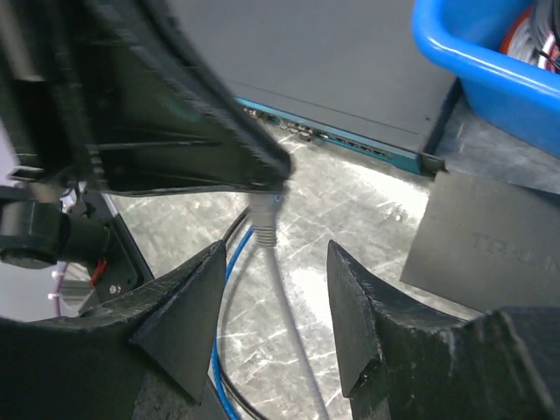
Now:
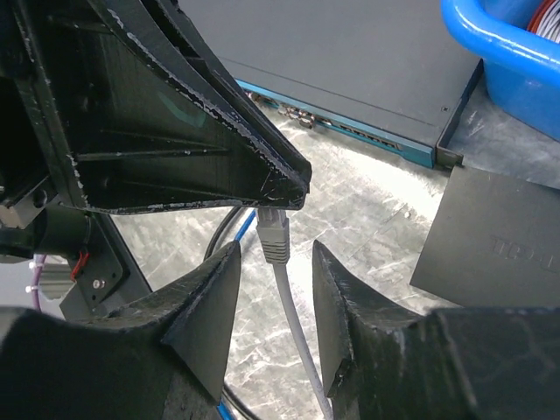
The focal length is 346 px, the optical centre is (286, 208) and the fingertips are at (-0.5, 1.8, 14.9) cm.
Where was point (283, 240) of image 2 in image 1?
[270, 225]
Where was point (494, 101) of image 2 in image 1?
[475, 111]
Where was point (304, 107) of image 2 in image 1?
[302, 121]
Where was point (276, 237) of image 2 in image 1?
[265, 221]
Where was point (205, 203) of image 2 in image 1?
[201, 188]
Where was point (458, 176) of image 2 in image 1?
[442, 179]
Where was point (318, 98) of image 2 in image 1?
[314, 113]
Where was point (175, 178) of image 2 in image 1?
[176, 168]
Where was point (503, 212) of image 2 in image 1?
[484, 211]
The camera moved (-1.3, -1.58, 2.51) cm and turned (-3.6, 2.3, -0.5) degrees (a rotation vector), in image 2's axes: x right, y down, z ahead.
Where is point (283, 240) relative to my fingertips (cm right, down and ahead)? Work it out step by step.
Same point in image 1: (270, 225)
Lens distortion: small
Without the rotation = (270, 225) rotated by (3.6, -2.3, 0.5) degrees = (256, 203)
Disparity in y = 203 - 240 = -37 px
Pixels from centre = 203 - 208 = -5 px
Depth = (focal length · move down - pixels from centre · move ahead) / disparity = (346 · (-1.58) - (-5) · 2.51) / (-37) = (-546.68 - (-12.55)) / (-37) = -534.13 / (-37) = 14.4 cm
Right of the camera = (x - centre x) · depth / focal length = (283 - 286) · 14.4 / 346 = -0.1 cm
Down from the camera = (y - centre y) · depth / focal length = (240 - 208) · 14.4 / 346 = 1.3 cm
From the fingertips = (right, down, depth) - fingertips = (-0.1, 1.3, 14.4) - (-0.5, 1.8, 14.9) = (0.4, -0.5, -0.5) cm
Would the fingertips close on that exact spot? yes
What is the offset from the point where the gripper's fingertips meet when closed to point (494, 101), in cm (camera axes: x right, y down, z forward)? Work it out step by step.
Same point in image 1: (475, 111)
Lens distortion: small
Without the rotation = (475, 111) rotated by (3.6, -2.3, 0.5) degrees = (462, 91)
Disparity in x = 462 - 494 = -32 px
Pixels from centre = 462 - 286 = 176 px
Depth = (focal length · move right - pixels from centre · move ahead) / disparity = (346 · (-1.3) - 176 · 2.51) / (-32) = (-449.8 - 441.76) / (-32) = -891.56 / (-32) = 27.9 cm
Right of the camera ≈ 17.0 cm
Down from the camera ≈ -8.8 cm
From the fingertips = (right, down, depth) - fingertips = (17.0, -8.8, 27.9) - (-0.5, 1.8, 14.9) = (17.5, -10.6, 13.0) cm
Would the fingertips close on that exact spot? no
